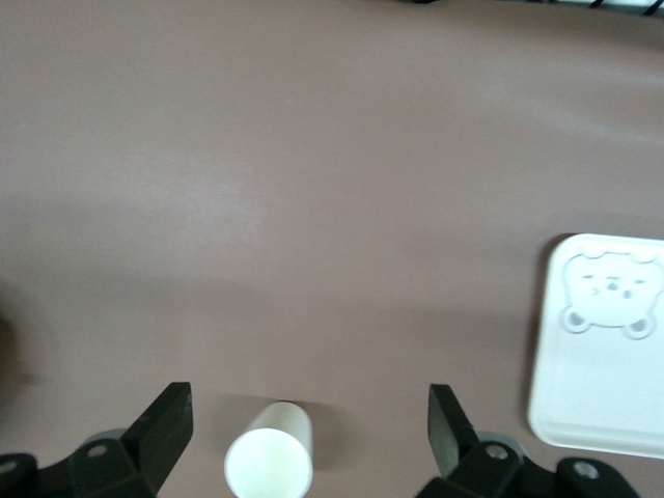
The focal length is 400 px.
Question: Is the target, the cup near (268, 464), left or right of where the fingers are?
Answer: The cup near (268, 464)? left.

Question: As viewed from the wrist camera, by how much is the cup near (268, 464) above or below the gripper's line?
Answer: Offset is 14.4 centimetres down.

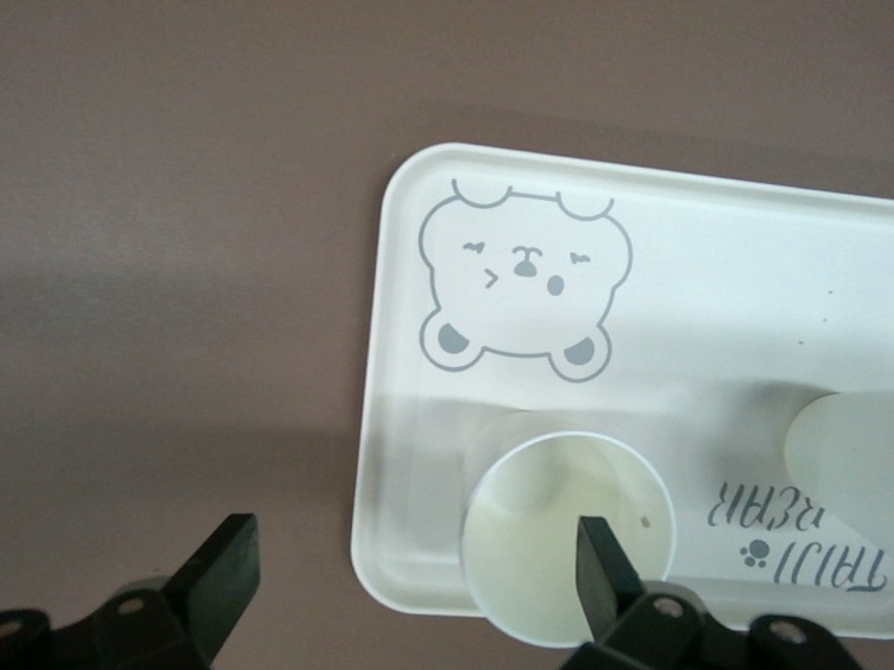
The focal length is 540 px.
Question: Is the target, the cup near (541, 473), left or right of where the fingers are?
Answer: The cup near (541, 473)? right.

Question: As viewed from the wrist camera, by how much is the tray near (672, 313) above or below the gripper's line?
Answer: Offset is 6.7 centimetres up.

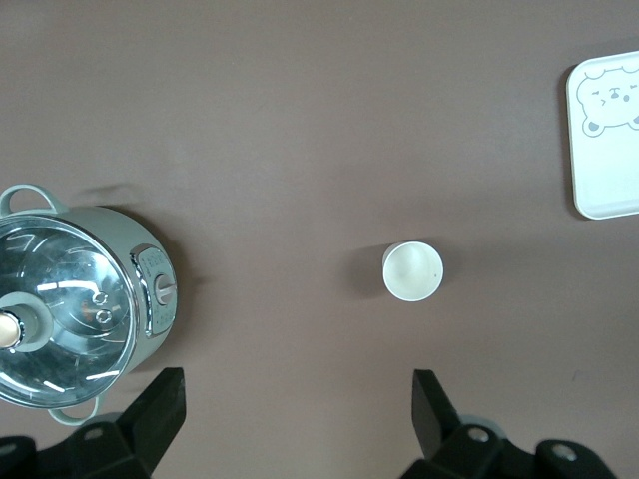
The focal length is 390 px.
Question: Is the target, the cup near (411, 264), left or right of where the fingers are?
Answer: The cup near (411, 264)? right.

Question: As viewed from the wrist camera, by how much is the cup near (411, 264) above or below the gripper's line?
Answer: Offset is 0.6 centimetres up.

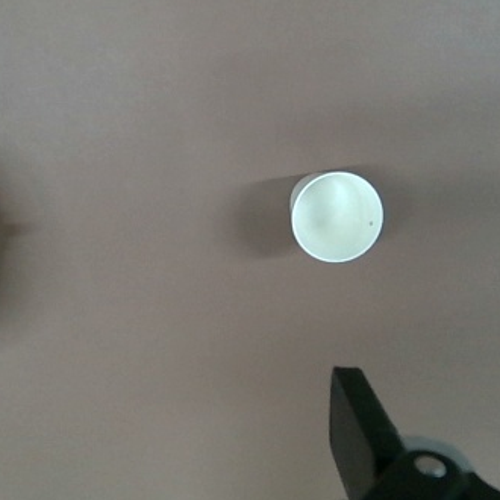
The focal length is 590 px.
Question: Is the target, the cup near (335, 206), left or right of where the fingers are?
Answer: The cup near (335, 206)? right.

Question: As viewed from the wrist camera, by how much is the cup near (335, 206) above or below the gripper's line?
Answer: Offset is 0.8 centimetres up.

